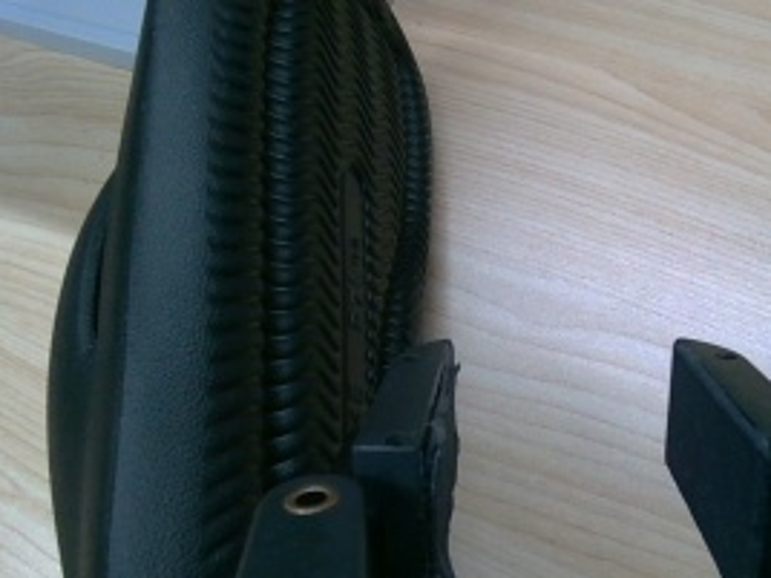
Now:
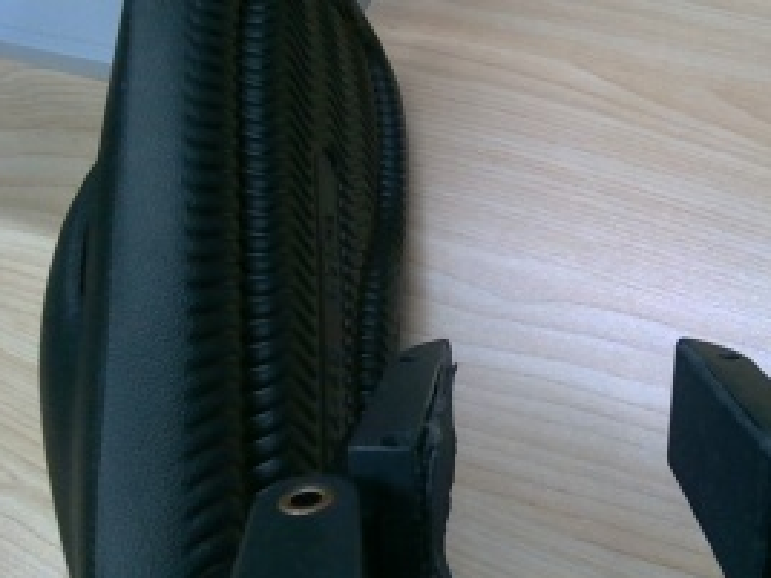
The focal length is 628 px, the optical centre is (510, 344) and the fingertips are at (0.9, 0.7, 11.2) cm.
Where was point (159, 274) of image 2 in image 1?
[181, 287]
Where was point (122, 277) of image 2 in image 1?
[142, 290]
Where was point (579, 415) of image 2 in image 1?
[598, 449]
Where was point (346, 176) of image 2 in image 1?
[372, 193]
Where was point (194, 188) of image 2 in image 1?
[217, 196]
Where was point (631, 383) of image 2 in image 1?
[657, 419]
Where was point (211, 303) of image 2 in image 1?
[234, 321]
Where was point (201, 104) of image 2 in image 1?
[227, 104]
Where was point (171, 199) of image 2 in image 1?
[194, 208]
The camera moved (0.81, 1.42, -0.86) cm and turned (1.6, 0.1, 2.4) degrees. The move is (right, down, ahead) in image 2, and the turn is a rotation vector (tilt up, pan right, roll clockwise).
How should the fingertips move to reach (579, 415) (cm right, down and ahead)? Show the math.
In image 1: (598, 449)
Lens distortion: small
Without the rotation = (598, 449) rotated by (-1.6, -0.1, -2.4) degrees = (602, 463)
Parallax in y = 463 - 415 = 48 px
Pixels from centre = 463 - 344 = 119 px
Depth = (focal length * move down - pixels from centre * move ahead) / parallax = (628 * 1.42 - 119 * (-0.86)) / 48 = (891.76 - (-102.34)) / 48 = 994.1 / 48 = 20.7 cm
Right of the camera = (x - centre x) * depth / focal length = (579 - 510) * 20.7 / 628 = 2.3 cm
Down from the camera = (y - centre y) * depth / focal length = (415 - 344) * 20.7 / 628 = 2.3 cm
Offset = (right, down, depth) - fingertips = (2.3, 2.3, 20.7) - (0.9, 0.7, 11.2) = (1.4, 1.6, 9.5) cm
If I closed now, would that point be between the fingertips? no
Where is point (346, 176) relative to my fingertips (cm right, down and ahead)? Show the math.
In image 1: (372, 193)
Lens distortion: small
Without the rotation = (372, 193) rotated by (-1.6, -0.1, -2.4) degrees = (366, 217)
Parallax in y = 217 - 176 = 41 px
Pixels from centre = 217 - 344 = -127 px
Depth = (focal length * move down - pixels from centre * move ahead) / parallax = (628 * 1.42 - (-127) * (-0.86)) / 41 = (891.76 - 109.22) / 41 = 782.54 / 41 = 19.1 cm
Right of the camera = (x - centre x) * depth / focal length = (346 - 510) * 19.1 / 628 = -5.0 cm
Down from the camera = (y - centre y) * depth / focal length = (176 - 344) * 19.1 / 628 = -5.1 cm
Offset = (right, down, depth) - fingertips = (-5.0, -5.1, 19.1) - (0.9, 0.7, 11.2) = (-5.9, -5.8, 7.9) cm
If I closed now, would that point be between the fingertips? no
